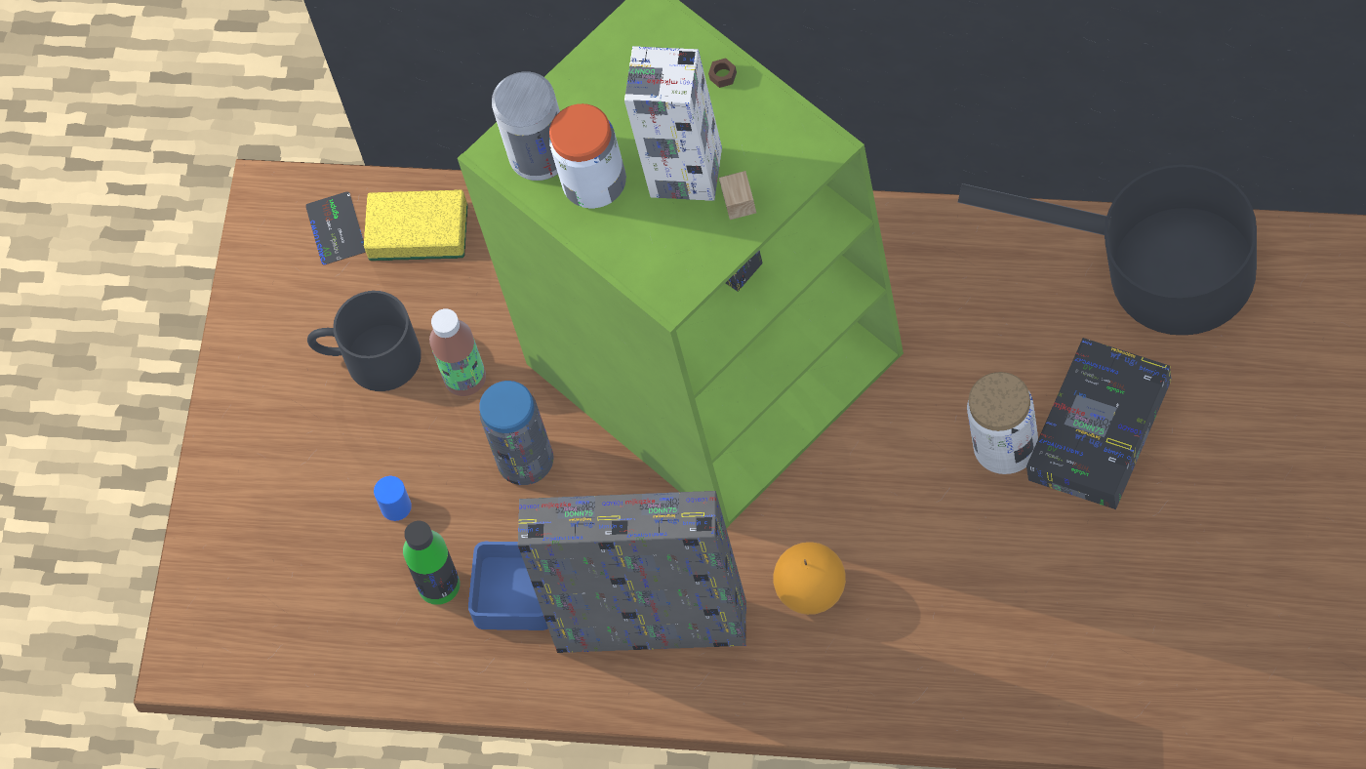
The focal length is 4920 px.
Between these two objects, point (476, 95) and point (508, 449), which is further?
point (476, 95)

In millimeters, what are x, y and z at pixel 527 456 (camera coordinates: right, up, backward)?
(-174, -80, -5494)

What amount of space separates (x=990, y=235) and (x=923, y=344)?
6.17 inches

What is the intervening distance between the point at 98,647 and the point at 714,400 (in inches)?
51.82

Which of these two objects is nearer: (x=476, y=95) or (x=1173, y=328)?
(x=1173, y=328)

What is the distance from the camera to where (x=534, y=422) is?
545.2cm

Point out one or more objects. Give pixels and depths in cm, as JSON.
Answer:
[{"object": "jar", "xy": [586, 156], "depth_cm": 506.2}, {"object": "block", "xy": [738, 195], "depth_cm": 510.7}]

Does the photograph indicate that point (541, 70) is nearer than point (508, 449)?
No

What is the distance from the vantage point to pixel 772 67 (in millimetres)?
6124

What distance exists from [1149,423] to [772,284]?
19.54 inches

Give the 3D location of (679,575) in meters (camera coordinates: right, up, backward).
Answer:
(-0.004, -0.205, -5.272)

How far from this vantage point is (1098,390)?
548.1 cm

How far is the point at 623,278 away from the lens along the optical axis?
201.40 inches

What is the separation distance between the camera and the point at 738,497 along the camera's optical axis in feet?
18.084

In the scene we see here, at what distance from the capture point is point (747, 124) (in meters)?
5.181

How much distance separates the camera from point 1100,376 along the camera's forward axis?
216.10 inches

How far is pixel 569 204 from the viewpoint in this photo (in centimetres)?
516.4

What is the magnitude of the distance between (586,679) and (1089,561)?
571mm
